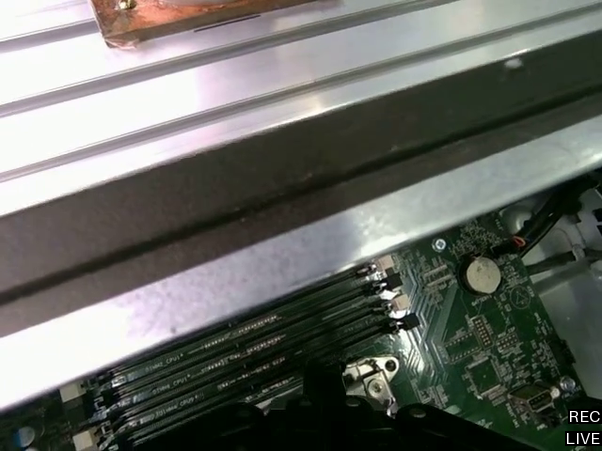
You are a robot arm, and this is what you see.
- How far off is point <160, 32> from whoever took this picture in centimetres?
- 22.8 centimetres
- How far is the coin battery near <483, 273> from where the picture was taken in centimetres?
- 20.2 centimetres
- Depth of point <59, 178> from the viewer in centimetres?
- 20.4 centimetres
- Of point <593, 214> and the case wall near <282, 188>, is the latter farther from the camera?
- no
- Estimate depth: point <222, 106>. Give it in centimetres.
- 22.7 centimetres
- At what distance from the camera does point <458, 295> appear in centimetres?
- 20.4 centimetres
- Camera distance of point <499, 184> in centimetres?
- 4.9 centimetres
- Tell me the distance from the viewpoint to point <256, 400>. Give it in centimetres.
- 17.9 centimetres
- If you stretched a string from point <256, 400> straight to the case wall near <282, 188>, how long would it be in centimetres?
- 16.2 centimetres
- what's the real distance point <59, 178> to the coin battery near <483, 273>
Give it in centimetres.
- 23.9 centimetres
